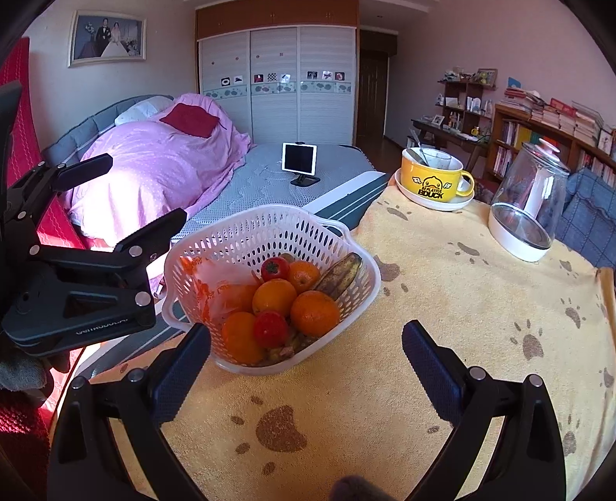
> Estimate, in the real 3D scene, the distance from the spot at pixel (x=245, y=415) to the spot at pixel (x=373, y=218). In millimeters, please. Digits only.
320
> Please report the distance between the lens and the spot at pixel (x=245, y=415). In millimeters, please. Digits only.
159
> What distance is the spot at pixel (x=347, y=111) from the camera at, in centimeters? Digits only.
307.6
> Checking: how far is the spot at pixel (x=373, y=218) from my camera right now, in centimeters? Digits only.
36.8
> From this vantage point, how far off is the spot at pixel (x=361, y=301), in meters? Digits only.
0.188
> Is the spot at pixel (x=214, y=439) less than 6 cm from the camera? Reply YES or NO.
NO.
